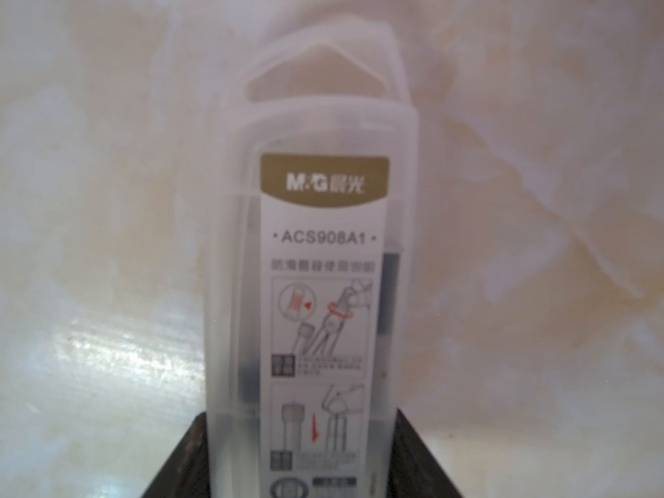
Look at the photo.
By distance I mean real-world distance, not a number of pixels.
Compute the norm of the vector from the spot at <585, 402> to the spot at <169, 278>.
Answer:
Approx. 0.123 m
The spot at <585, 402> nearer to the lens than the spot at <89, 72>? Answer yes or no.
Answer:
No
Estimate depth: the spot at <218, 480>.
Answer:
Approx. 0.077 m
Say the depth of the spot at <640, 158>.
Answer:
Approx. 0.090 m
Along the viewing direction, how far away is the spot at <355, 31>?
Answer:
Approx. 0.076 m
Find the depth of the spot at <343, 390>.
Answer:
Approx. 0.071 m
